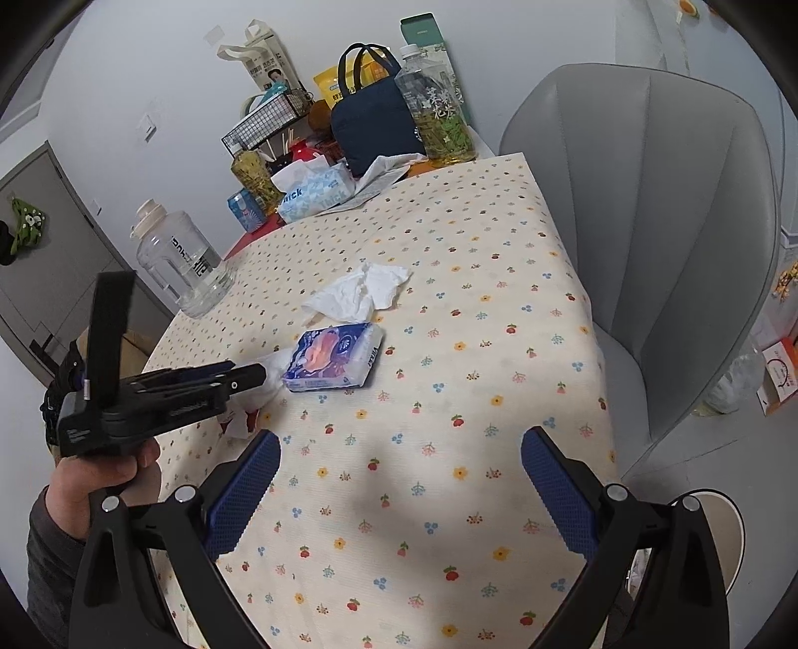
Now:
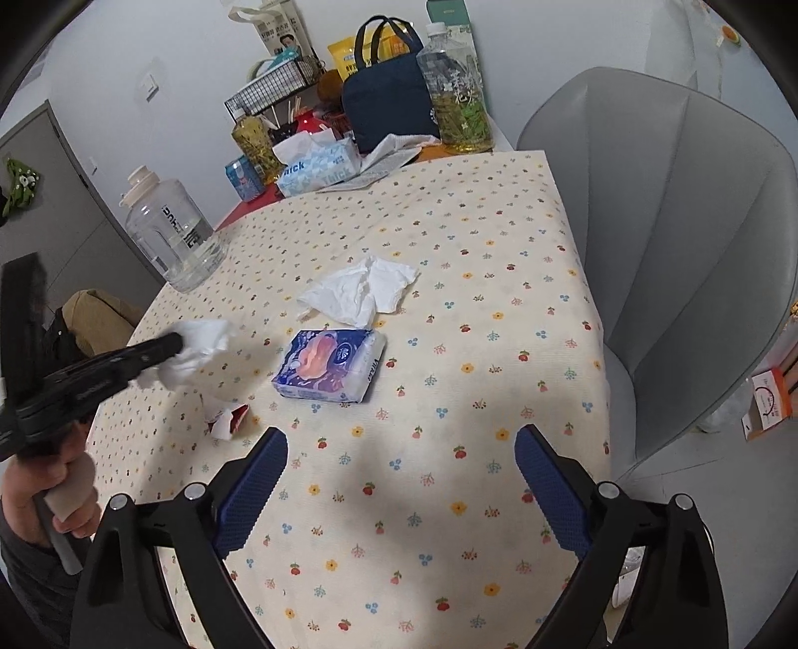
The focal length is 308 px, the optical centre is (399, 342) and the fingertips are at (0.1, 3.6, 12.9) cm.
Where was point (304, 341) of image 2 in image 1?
[309, 340]
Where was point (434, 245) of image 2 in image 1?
[425, 248]
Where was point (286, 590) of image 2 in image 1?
[295, 574]
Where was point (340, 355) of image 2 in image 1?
[342, 345]
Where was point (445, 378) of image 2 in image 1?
[440, 357]
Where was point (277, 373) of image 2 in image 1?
[286, 370]
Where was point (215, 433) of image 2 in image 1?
[230, 433]
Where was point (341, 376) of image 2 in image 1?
[343, 363]
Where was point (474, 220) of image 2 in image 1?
[460, 221]
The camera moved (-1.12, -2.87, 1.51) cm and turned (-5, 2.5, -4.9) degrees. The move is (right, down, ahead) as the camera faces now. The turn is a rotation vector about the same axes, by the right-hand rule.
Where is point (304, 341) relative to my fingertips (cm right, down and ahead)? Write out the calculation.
Same point in image 1: (309, 340)
Lens distortion: small
Without the rotation = (309, 340) rotated by (5, -2.5, 4.9) degrees = (295, 304)
Parallax in y = 304 − 341 = -37 px
Pixels from centre = 304 − 342 = -38 px
Depth = (focal length × move down − pixels from centre × move ahead) / parallax = (308 × (-2.87) − (-38) × 1.51) / (-37) = (-883.96 − (-57.38)) / (-37) = -826.58 / (-37) = 22.3 cm
Right of the camera ≈ -7.1 cm
Down from the camera ≈ 0.0 cm
Offset = (right, down, depth) − fingertips = (-7.1, 0.0, 22.3) − (0.1, 3.6, 12.9) = (-7.2, -3.6, 9.4) cm
If I closed now, would that point be between the fingertips? no
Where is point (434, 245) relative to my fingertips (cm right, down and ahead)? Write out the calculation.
Same point in image 1: (425, 248)
Lens distortion: small
Without the rotation = (425, 248) rotated by (5, -2.5, 4.9) degrees = (421, 220)
Parallax in y = 220 − 245 = -25 px
Pixels from centre = 220 − 342 = -122 px
Depth = (focal length × move down − pixels from centre × move ahead) / parallax = (308 × (-2.87) − (-122) × 1.51) / (-25) = (-883.96 − (-184.22)) / (-25) = -699.74 / (-25) = 28.0 cm
Right of the camera ≈ 3.4 cm
Down from the camera ≈ -9.1 cm
Offset = (right, down, depth) − fingertips = (3.4, -9.1, 28.0) − (0.1, 3.6, 12.9) = (3.3, -12.7, 15.1) cm
If I closed now, would that point be between the fingertips? no
